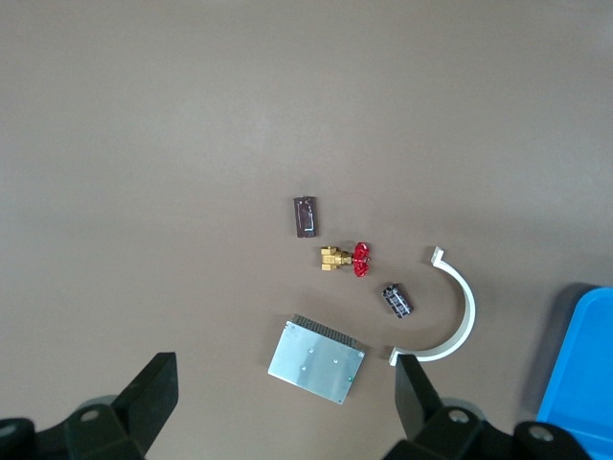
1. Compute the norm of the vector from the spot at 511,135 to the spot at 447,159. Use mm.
94
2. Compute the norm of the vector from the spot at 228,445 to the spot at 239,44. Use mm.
682
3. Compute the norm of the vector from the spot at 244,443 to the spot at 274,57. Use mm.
655
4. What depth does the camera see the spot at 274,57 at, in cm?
55.8
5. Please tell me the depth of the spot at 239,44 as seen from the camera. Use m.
0.561
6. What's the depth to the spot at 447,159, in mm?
546
